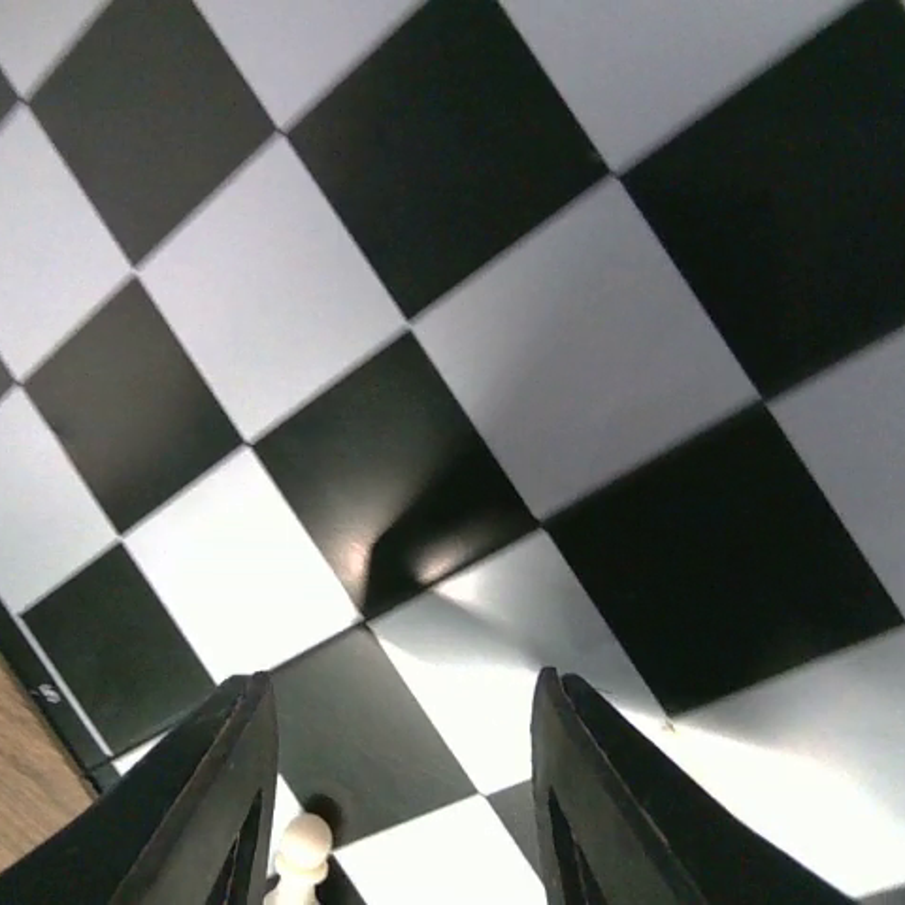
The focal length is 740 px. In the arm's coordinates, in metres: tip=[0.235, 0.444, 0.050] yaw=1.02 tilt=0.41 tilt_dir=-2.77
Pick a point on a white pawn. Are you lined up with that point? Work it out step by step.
White pawn: pixel (304, 847)
Where the gripper would land: (436, 663)
Error right in the image ≈ -0.022 m
Error up in the image ≈ -0.036 m
Image right, in the arm's axes = (cos(yaw), sin(yaw)) = (cos(1.02), sin(1.02)) = (0.523, 0.852)
Image up, in the arm's axes = (-sin(yaw), cos(yaw)) = (-0.852, 0.523)
Move = error right × image right + error up × image up = -0.022 × (0.523, 0.852) + (-0.036) × (-0.852, 0.523) = (0.019, -0.038) m
New position = tip + move = (0.235, 0.444) + (0.019, -0.038) = (0.254, 0.406) m
Length of the move = √(0.019² + (-0.038)²) = 0.042 m
Lined up (within 0.02 m)? 0.042 ≥ 0.02, so no
